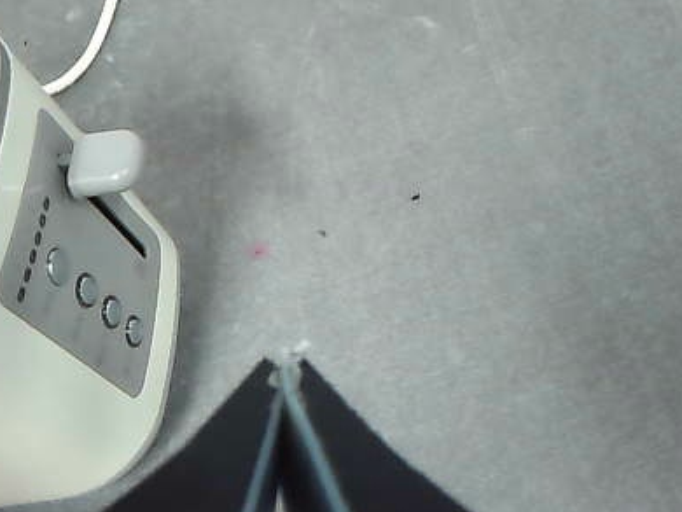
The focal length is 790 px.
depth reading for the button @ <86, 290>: 307 mm
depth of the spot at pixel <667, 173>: 384 mm
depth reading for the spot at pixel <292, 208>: 429 mm
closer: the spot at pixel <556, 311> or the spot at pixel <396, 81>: the spot at pixel <556, 311>
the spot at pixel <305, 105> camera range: 461 mm
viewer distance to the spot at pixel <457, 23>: 460 mm
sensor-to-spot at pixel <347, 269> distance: 403 mm
